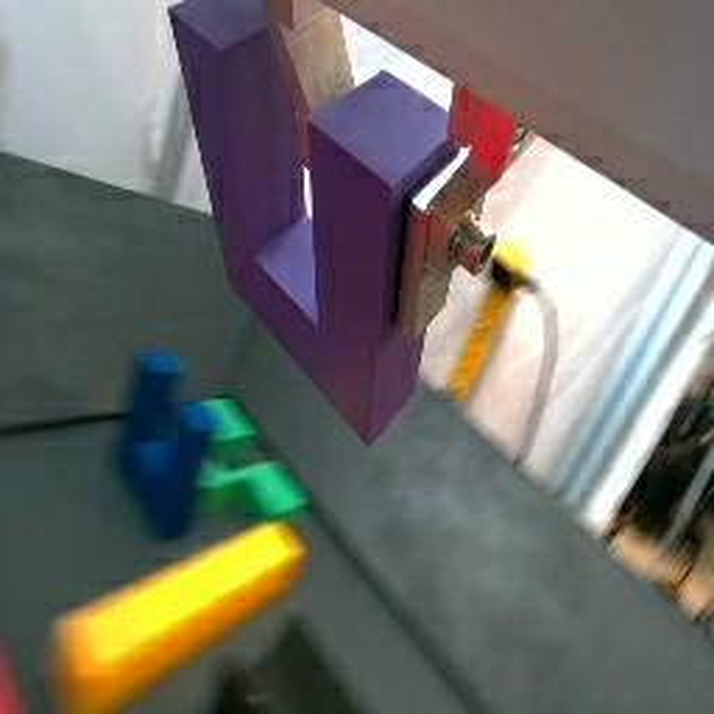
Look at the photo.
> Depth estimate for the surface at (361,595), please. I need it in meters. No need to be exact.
0.49
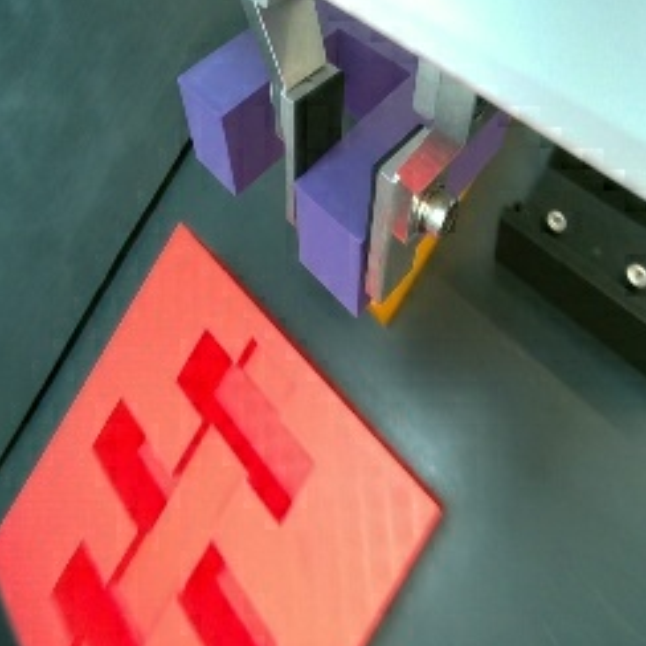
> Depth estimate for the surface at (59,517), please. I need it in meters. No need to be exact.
0.29
